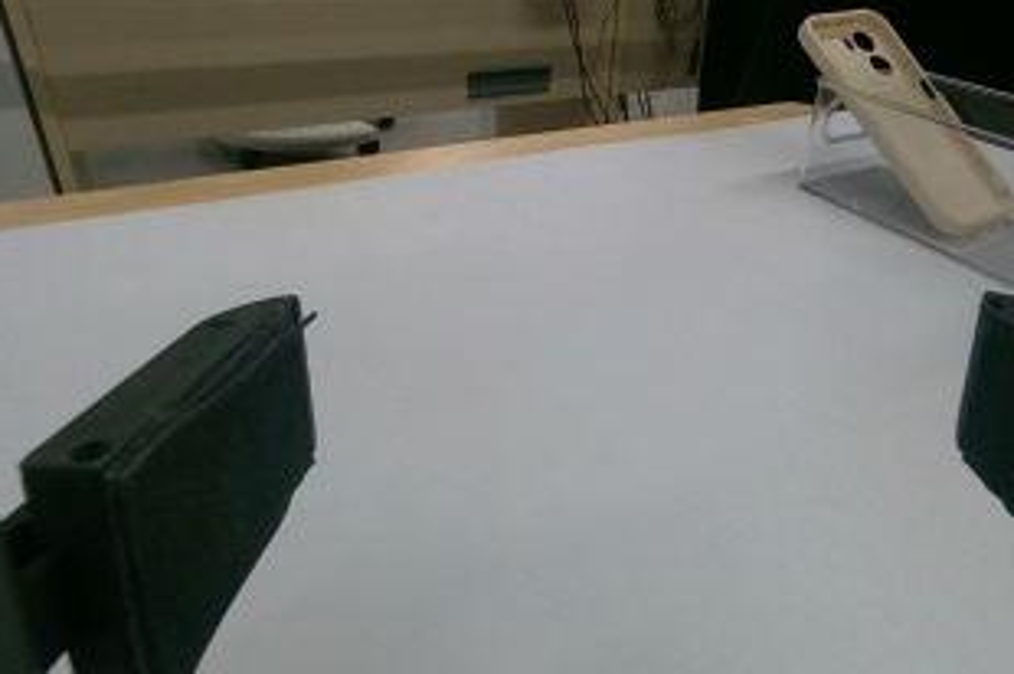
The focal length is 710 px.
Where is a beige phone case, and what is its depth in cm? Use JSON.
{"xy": [858, 50], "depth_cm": 47.5}
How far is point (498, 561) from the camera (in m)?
0.202
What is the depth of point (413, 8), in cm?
143.5
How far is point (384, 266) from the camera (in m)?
0.351
